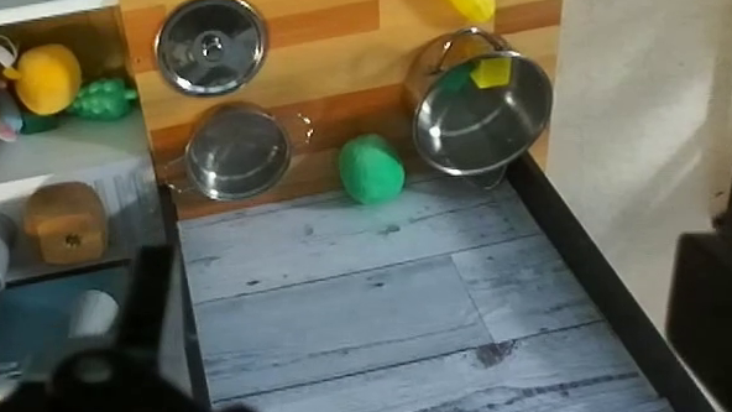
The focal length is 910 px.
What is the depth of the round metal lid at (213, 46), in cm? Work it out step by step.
Physical size ≈ 9.5 cm
Opposite edges: (155, 46), (266, 46)
Apparent size = 266 − 155 = 111 px
Distance from the camera = focal length × physical size ÷ apparent size = 910 × 9.5 ÷ 111 = 77.9 cm
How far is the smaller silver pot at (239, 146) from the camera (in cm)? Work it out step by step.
Physical size ≈ 9.8 cm
Opposite edges: (184, 152), (291, 152)
Apparent size = 291 − 184 = 107 px
Distance from the camera = focal length × physical size ÷ apparent size = 910 × 9.8 ÷ 107 = 83.3 cm
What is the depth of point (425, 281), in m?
0.785
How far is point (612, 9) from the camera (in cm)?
144.8
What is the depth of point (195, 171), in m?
0.830
